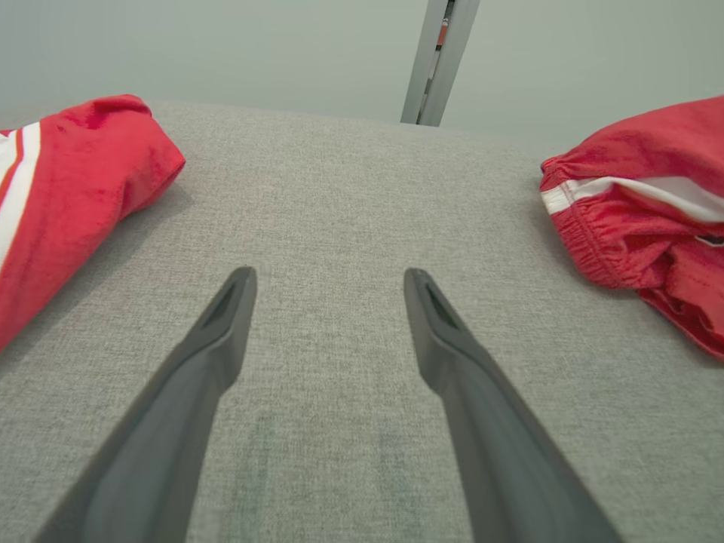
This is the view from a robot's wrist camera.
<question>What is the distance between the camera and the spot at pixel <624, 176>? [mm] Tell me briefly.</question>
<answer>Close to 223 millimetres.</answer>
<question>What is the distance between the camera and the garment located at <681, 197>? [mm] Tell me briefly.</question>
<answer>Close to 207 millimetres.</answer>
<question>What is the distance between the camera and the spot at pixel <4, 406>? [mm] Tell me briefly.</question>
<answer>Close to 126 millimetres.</answer>
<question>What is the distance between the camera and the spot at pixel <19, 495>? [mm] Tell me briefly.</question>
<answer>Close to 111 millimetres.</answer>
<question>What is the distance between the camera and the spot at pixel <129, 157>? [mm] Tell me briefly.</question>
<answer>Close to 176 millimetres.</answer>
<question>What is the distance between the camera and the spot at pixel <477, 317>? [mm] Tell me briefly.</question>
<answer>Close to 200 millimetres.</answer>
